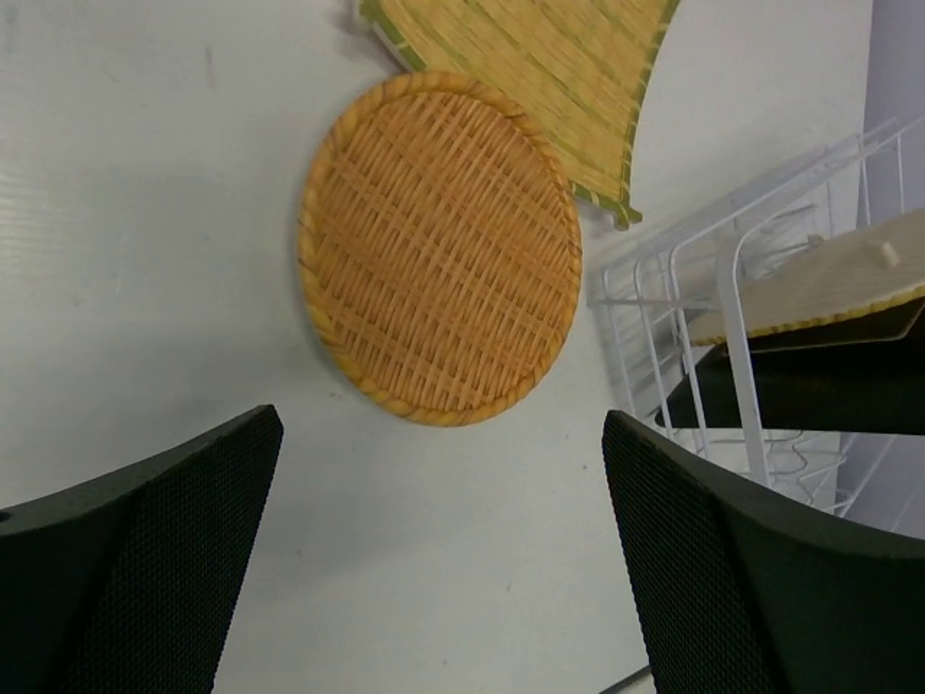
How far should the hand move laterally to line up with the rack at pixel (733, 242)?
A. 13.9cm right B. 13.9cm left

A

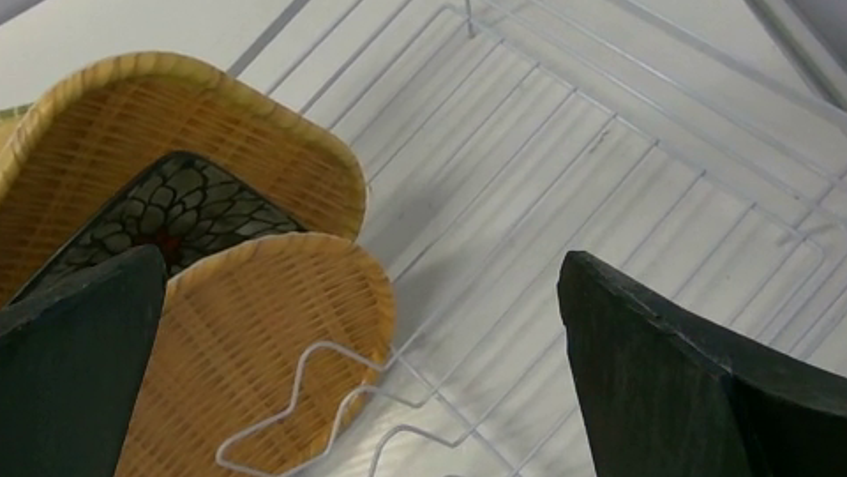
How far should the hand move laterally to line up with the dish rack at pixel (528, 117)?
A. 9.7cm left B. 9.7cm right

B

